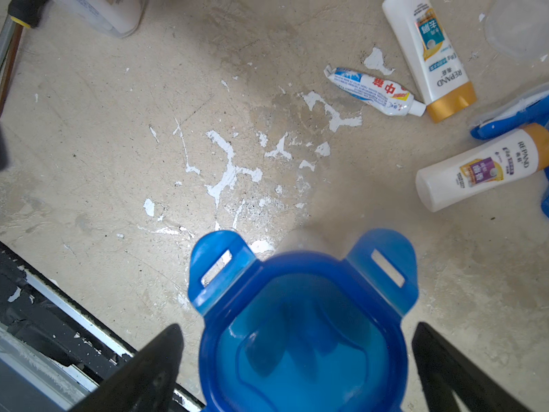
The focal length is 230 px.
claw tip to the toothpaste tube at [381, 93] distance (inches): 8.3
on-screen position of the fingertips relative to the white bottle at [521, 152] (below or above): below
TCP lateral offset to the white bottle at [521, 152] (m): 0.200 right
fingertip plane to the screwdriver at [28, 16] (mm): 226
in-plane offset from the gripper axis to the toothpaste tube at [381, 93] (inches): 3.1 right; 3.1 up
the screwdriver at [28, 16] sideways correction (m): 0.275 left
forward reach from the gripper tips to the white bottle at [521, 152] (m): 0.145
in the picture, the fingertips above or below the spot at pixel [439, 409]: above
